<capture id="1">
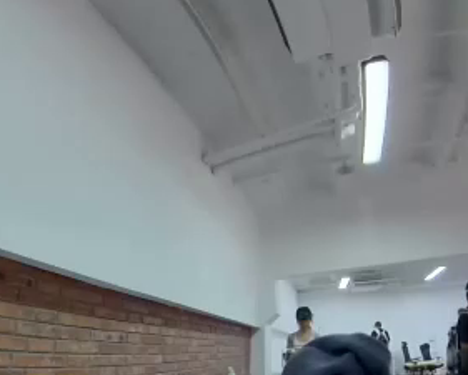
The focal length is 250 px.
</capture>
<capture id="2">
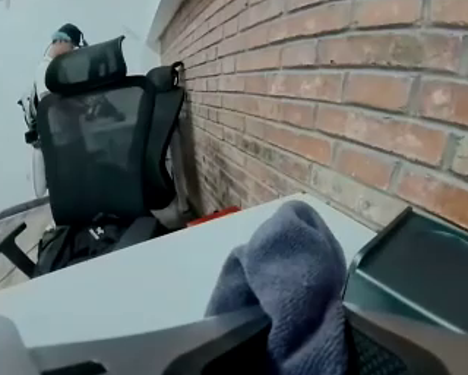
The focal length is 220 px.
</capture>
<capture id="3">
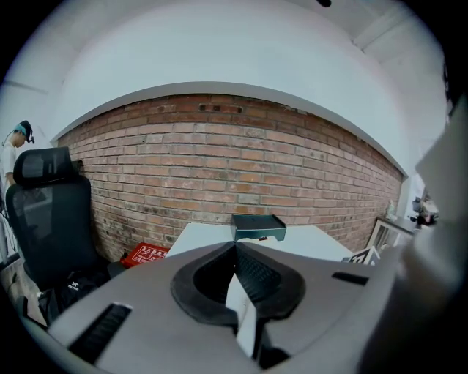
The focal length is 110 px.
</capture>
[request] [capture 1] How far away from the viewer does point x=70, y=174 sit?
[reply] Roughly 88.8 centimetres.
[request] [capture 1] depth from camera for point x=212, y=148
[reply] Roughly 267.6 centimetres.
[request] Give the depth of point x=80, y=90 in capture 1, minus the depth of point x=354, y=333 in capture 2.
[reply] 103.6 centimetres.
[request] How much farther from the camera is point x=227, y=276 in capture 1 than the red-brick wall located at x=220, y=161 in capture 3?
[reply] 165.2 centimetres.
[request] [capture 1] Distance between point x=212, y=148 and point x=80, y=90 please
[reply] Roughly 164.7 centimetres.
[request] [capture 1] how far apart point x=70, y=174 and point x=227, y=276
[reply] Roughly 168.3 centimetres.
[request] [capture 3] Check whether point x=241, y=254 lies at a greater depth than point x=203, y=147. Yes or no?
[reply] No.
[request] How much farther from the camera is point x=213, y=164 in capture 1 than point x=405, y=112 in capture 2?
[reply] 224.2 centimetres.
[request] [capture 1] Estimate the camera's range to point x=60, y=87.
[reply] Roughly 98.5 centimetres.
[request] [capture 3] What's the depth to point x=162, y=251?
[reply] Roughly 57.5 centimetres.
